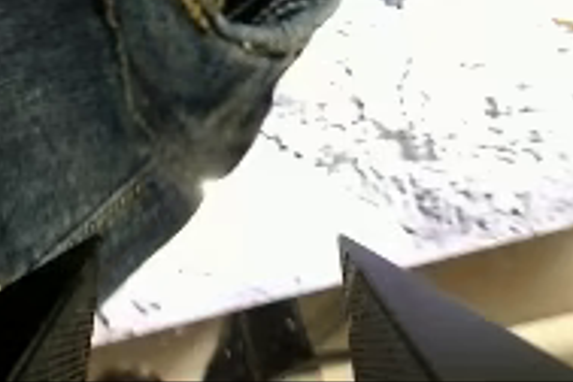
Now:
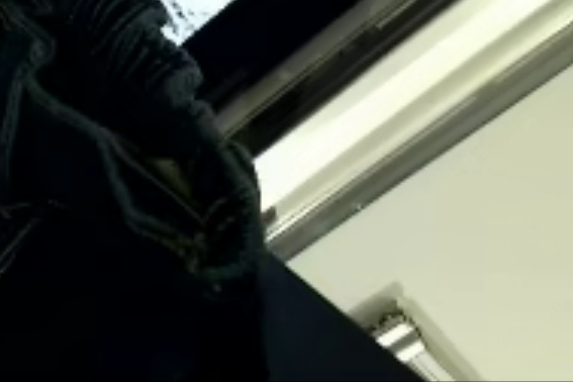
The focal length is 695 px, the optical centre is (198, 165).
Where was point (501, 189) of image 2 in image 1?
out of view
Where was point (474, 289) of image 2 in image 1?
out of view
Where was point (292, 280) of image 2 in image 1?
on the gripper
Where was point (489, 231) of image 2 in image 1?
out of view
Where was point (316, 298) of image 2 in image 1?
on the gripper
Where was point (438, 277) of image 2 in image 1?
out of view
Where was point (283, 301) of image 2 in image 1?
on the gripper
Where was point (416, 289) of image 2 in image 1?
out of view
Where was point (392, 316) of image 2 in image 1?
out of view
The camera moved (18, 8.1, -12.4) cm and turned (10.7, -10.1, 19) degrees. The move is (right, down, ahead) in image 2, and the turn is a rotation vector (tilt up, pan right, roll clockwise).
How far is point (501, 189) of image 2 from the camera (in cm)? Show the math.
Match in image 1: out of view, so can't triangulate
Estimated depth ≈ 36.3 cm
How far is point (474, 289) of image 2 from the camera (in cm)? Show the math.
Match in image 1: out of view, so can't triangulate
Estimated depth ≈ 37.6 cm
